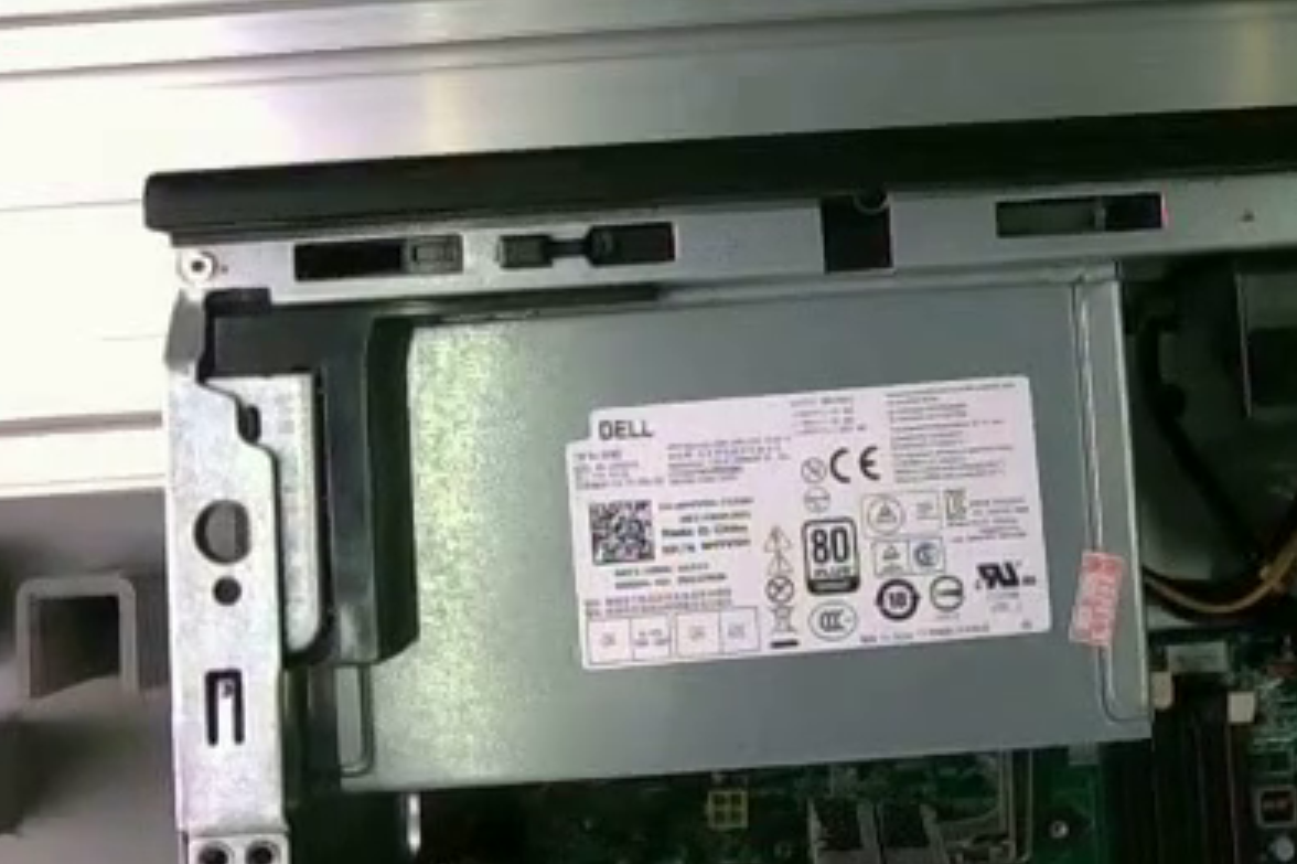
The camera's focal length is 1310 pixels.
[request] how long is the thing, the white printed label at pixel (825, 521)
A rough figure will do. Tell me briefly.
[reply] close to 77 mm
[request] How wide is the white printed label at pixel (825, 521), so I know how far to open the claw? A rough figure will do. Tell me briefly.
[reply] The white printed label at pixel (825, 521): about 42 mm.
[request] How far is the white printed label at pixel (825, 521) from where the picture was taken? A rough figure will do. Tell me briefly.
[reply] The white printed label at pixel (825, 521) sits about 216 mm away.
